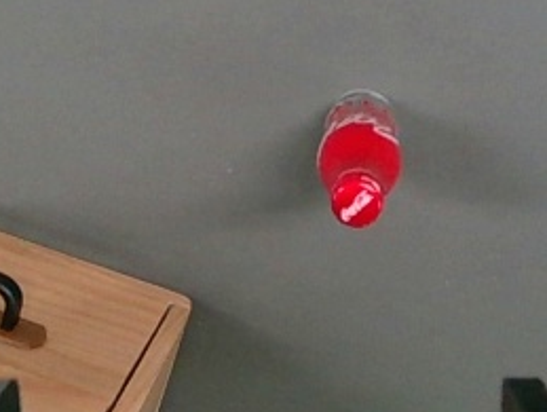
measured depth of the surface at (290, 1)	58.0 cm
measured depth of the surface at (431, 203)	62.1 cm
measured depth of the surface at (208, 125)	61.6 cm
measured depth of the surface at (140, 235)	65.0 cm
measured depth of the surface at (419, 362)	66.5 cm
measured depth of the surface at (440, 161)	61.0 cm
